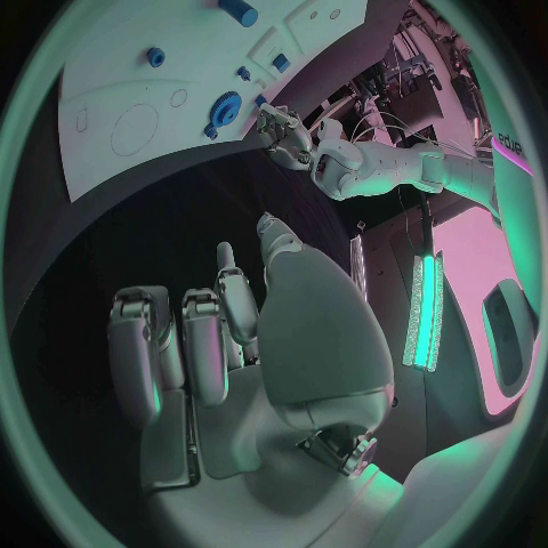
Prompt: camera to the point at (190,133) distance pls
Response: 21 cm.

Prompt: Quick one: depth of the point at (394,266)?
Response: 169 cm.

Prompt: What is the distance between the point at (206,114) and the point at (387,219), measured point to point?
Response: 307 cm.

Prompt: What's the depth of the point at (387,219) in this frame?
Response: 223 cm.

